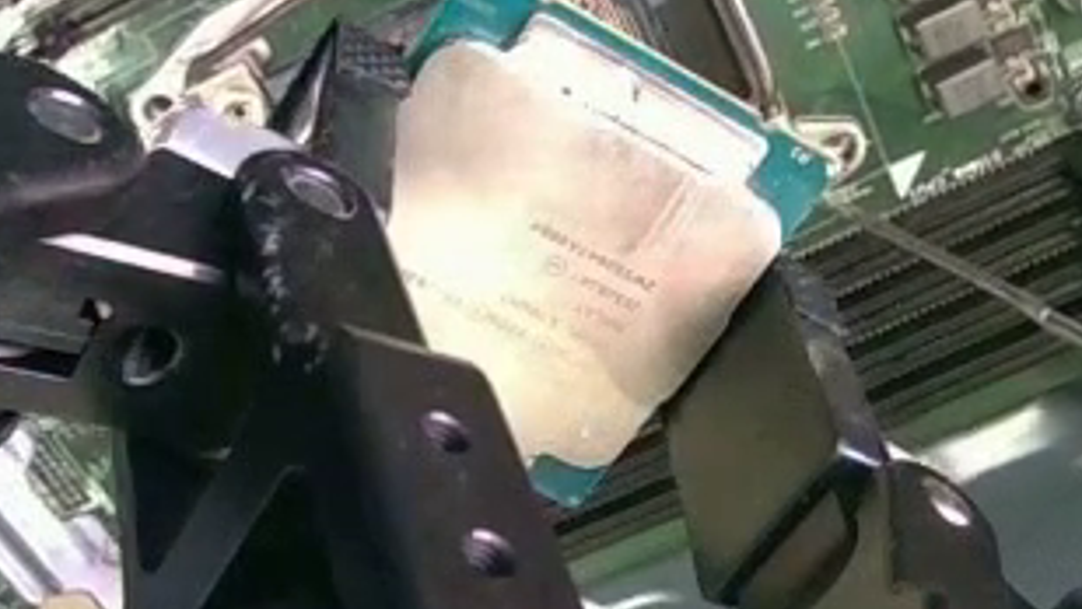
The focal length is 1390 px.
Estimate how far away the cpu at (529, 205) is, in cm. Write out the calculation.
Actual span ~ 4.2 cm
Edges: (401, 105), (710, 346)
Span in the image = sqrt((710 - 401)**2 + (346 - 105)**2) = 392 px
Distance = focal length * actual span / span in the image = 1390 * 4.2 / 392 = 14.9 cm
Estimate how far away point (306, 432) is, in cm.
9.0
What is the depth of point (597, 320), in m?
0.14
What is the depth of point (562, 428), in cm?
15.6
